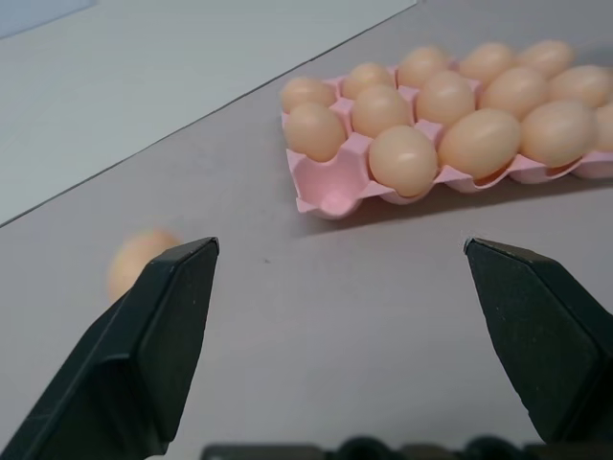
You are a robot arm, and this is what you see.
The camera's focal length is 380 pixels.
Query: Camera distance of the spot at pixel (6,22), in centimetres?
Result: Somewhere near 49.7 cm.
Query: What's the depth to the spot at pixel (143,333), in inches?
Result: Around 2.4 in.
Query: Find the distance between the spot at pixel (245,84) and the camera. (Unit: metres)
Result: 0.365 m or so.
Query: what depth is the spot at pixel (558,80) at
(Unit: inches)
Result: It's about 10.1 in away.
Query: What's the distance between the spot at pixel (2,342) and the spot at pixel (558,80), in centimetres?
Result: 38.6 cm
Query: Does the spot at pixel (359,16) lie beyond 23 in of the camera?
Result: No.
